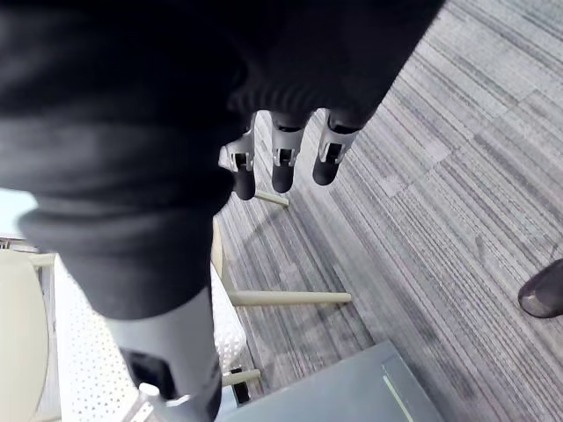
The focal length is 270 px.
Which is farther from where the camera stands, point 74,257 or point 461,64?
point 461,64

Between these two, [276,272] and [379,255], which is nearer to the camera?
[379,255]

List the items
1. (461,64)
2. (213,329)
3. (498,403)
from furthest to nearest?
(461,64)
(498,403)
(213,329)

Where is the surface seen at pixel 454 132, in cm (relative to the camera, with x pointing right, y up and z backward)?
(38.4, 18.9, -56.1)

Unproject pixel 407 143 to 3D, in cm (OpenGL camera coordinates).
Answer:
(31.5, 18.2, -62.2)

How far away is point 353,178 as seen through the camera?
706mm

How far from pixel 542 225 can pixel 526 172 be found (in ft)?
0.32

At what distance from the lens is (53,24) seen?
1.31 inches

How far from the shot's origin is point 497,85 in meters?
0.52

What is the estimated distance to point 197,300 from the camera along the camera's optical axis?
0.07 m

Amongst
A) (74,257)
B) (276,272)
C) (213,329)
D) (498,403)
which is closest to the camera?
(74,257)

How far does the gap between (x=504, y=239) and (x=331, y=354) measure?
462 millimetres

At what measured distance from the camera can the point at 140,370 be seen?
2.60 inches

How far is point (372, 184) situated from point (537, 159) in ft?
0.99

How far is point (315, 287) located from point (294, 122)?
2.200 feet

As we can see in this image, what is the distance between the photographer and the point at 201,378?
0.07 metres

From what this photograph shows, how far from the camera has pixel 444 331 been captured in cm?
52.9

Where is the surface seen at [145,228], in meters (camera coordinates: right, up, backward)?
(-0.024, -0.001, -0.051)

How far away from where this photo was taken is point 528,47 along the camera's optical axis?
489mm

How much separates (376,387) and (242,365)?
1.918 ft

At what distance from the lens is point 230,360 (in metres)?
0.30

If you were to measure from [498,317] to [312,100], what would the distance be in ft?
1.98

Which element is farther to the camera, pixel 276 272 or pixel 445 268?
pixel 276 272
